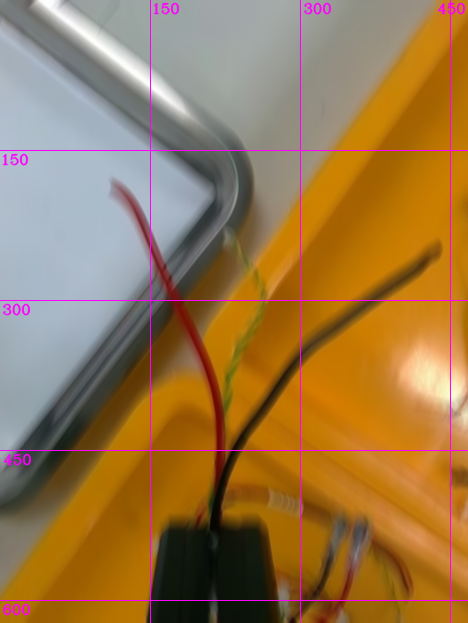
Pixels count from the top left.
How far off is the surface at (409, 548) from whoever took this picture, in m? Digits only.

0.219

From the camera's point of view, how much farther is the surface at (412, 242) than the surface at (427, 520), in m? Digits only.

0.065

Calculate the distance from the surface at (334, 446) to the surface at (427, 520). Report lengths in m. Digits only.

0.063

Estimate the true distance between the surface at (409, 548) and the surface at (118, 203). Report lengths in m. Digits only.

0.249

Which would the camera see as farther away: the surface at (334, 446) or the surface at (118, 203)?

surface at (118, 203)

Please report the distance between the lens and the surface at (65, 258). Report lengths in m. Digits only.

0.259

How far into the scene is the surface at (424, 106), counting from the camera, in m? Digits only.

0.286

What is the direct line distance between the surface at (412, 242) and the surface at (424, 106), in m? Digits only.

0.088

